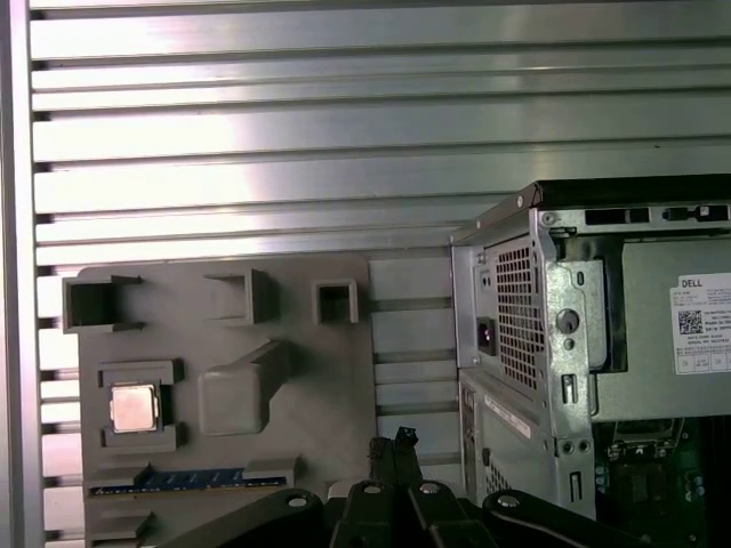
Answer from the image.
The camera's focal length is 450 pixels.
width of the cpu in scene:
3.2 cm
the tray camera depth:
34.2 cm
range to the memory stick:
32.0 cm
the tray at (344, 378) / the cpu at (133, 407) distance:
15.4 cm
